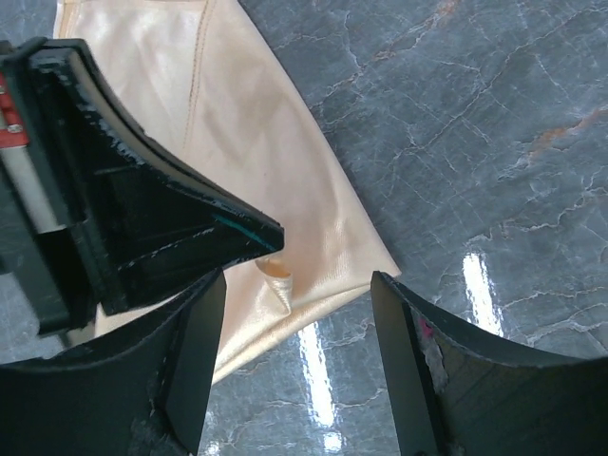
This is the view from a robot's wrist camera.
Quick sanity check: the spot at pixel <145, 191> more than 3.9 in out from the camera?
yes
Quick sanity check: the spot at pixel <150, 442> more than 7.4 in out from the camera?
no
Quick sanity check: the spot at pixel <477, 64> more than 4 in out from the camera?
yes
Quick sanity check: the spot at pixel <135, 128> more than 10 in out from the camera?
no
Quick sanity check: the spot at pixel <240, 265> more than 5.1 in out from the camera?
yes
Quick sanity check: the spot at pixel <136, 375> more than 1.2 in out from the camera?
yes
How far are the spot at pixel <240, 265> and the spot at pixel <145, 191> from each other?
4.9 in
